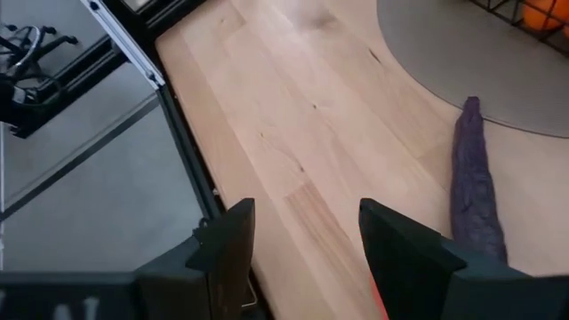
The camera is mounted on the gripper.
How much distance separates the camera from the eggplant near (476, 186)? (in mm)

The eggplant near (476, 186) sits about 219 mm away.

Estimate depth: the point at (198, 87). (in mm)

About 411 mm from the camera.

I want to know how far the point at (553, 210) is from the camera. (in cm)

Maybe 22.4 cm.

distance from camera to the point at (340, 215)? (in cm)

Around 27.8 cm.

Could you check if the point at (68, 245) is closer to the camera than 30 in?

No.

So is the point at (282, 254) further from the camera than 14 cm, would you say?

Yes.

